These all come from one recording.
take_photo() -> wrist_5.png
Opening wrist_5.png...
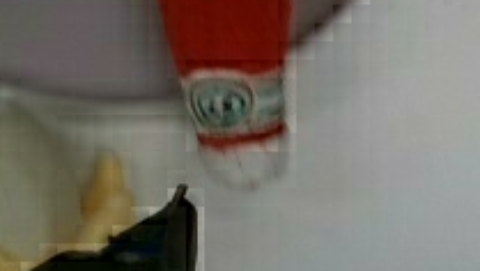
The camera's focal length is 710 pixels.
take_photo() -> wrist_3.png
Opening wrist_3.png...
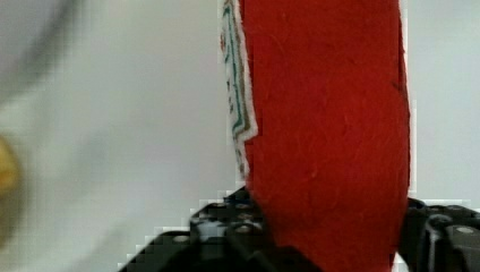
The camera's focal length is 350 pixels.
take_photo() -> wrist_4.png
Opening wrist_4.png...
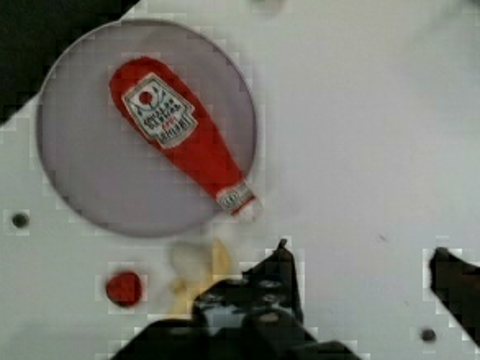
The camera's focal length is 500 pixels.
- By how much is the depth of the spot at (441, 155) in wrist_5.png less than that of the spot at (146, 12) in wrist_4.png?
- 28.9 centimeters
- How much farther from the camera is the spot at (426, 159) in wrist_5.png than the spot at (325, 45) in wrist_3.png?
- 15.6 centimeters
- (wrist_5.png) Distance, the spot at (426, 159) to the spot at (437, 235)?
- 2.9 centimeters
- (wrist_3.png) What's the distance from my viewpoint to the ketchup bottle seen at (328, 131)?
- 12.0 centimeters
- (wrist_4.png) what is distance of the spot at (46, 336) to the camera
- 58.5 centimeters
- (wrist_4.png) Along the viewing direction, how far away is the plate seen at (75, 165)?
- 57.5 centimeters
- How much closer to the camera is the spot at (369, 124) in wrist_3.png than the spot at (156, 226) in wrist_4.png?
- 46.6 centimeters
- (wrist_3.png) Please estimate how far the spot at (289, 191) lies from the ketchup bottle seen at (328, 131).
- 2.5 centimeters
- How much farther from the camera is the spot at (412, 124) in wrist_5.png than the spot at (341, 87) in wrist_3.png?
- 15.9 centimeters
